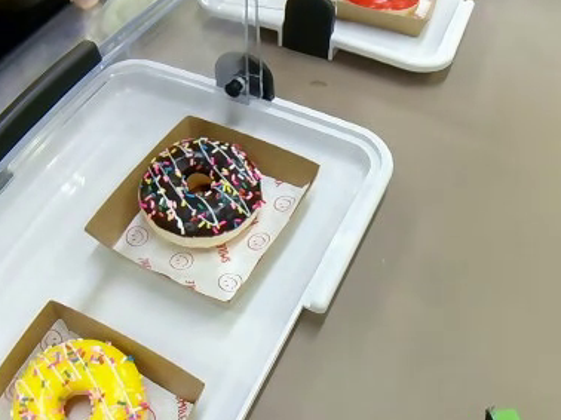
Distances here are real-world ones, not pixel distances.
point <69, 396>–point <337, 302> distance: 20.2cm
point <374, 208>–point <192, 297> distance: 15.5cm
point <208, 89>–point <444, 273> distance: 27.3cm
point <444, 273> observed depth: 40.9cm
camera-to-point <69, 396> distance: 31.0cm
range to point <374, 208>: 41.3cm
